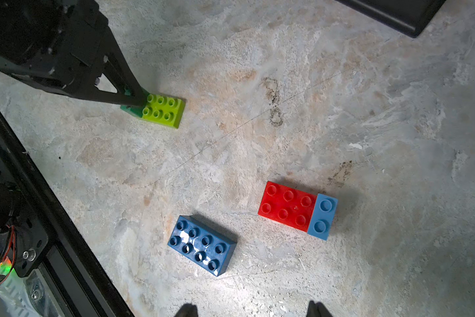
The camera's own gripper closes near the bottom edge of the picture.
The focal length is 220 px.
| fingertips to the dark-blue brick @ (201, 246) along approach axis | 106 millimeters. |
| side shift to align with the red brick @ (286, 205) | Right: 34 millimeters. |
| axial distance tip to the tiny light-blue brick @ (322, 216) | 81 millimeters. |
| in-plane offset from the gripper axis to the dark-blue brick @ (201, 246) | Left: 45 millimeters and down: 54 millimeters. |
